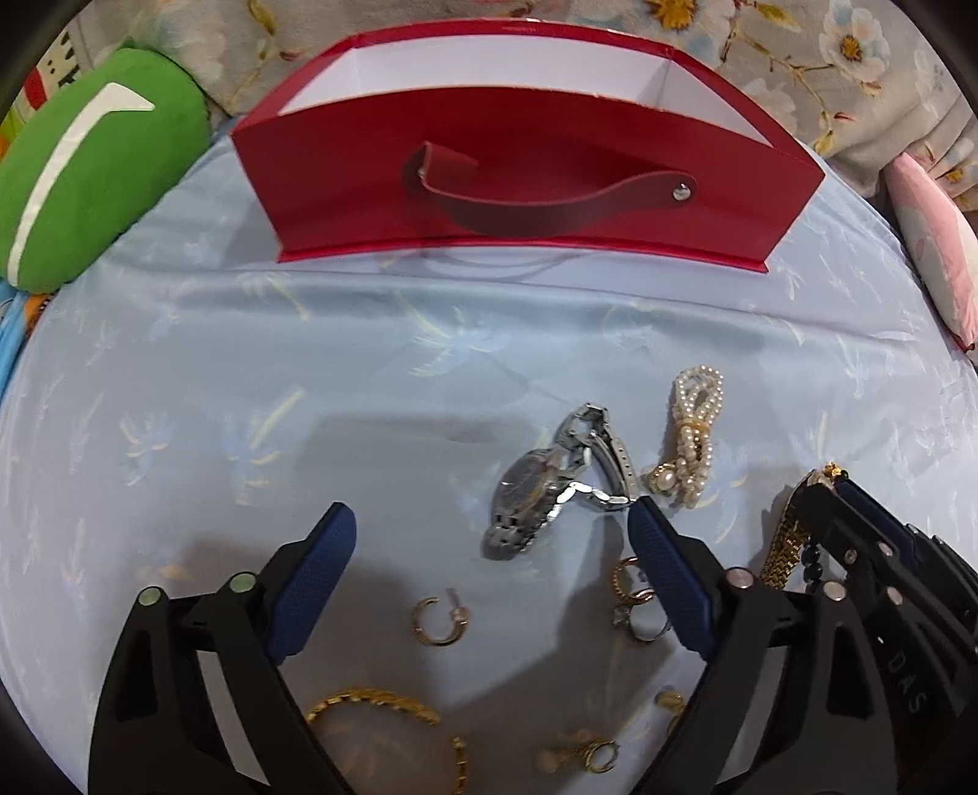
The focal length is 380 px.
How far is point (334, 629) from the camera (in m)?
0.101
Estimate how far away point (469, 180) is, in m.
0.149
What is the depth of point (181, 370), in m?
0.148
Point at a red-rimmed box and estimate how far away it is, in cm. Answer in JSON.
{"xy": [459, 131], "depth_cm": 13.2}
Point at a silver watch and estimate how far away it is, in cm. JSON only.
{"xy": [541, 481], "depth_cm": 11.5}
